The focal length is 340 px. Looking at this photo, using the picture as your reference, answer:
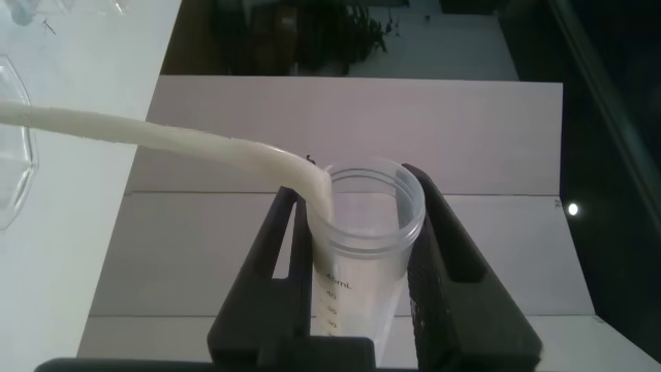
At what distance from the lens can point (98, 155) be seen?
29.9 centimetres

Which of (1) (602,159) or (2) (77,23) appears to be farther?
(1) (602,159)

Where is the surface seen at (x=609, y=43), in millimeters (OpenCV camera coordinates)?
(2609, -1346, 3063)

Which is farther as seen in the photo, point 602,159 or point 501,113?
point 602,159

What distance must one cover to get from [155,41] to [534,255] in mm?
1184

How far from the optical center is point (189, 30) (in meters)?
2.507

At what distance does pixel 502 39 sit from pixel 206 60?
3.384 meters

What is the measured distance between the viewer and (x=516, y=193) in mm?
1172

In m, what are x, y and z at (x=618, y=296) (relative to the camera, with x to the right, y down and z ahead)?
(2.297, 0.840, 2.619)

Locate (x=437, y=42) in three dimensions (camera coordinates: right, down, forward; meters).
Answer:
(1.289, -1.721, 3.910)

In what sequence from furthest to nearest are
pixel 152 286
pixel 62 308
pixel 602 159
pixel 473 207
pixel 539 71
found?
pixel 539 71, pixel 602 159, pixel 473 207, pixel 152 286, pixel 62 308

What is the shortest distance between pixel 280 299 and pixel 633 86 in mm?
3934

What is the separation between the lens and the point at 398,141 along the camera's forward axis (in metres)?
1.157

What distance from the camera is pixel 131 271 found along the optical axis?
3.281 ft

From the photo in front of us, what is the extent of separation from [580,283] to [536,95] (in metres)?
0.663

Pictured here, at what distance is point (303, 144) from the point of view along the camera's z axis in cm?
113.1

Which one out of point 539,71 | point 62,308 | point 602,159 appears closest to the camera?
point 62,308

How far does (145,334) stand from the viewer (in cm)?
88.3

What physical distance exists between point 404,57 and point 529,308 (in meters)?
3.375

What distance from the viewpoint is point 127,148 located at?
34.3cm

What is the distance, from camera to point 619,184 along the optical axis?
2.730 metres

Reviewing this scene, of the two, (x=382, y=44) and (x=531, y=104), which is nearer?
(x=531, y=104)

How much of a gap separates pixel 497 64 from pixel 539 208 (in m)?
3.293
